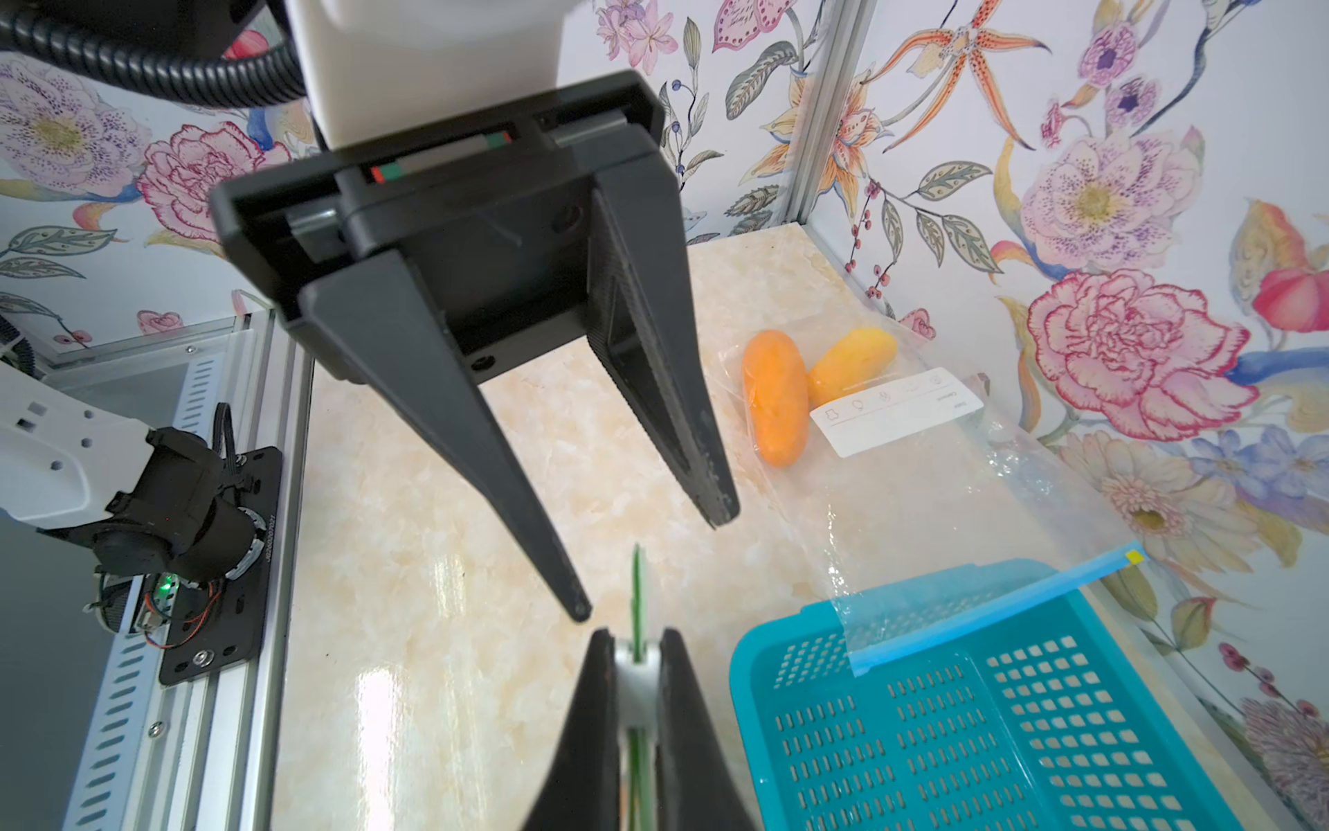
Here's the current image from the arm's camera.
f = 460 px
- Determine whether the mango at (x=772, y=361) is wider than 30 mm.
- yes
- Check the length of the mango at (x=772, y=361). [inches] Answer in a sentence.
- The actual length of the mango at (x=772, y=361) is close to 5.7 in.
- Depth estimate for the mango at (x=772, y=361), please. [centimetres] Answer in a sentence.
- From the lens, the mango at (x=772, y=361) is about 48.8 cm away.
